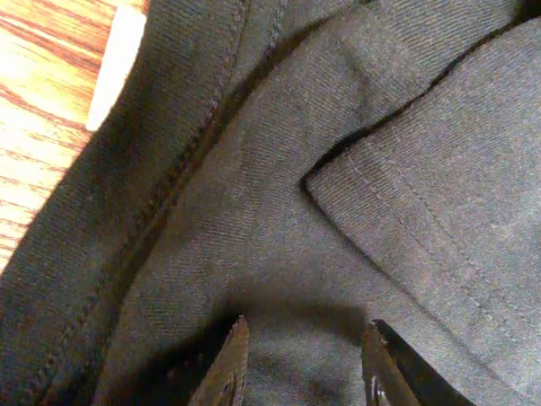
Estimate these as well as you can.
1. Tell me how far into the scene the surface at (109, 139) sits, measured from the camera. In centimetres, please. No need to be exact. Just the number.
8
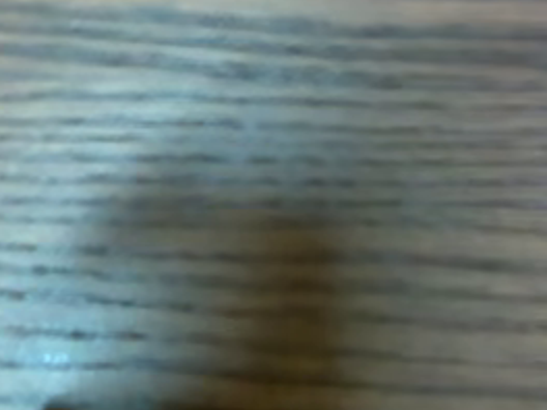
2. Tell me how far into the scene the surface at (498, 179) sits, measured from the camera. In centimetres, please. No need to be exact. Just the number.
11
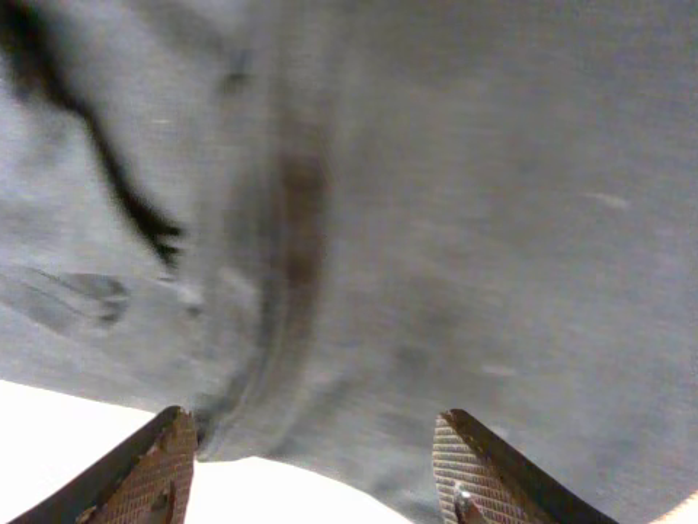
3. Tell me how far into the scene the surface at (409, 253) sits, measured from the camera. In centimetres, please. No need to be exact. Just the number.
16
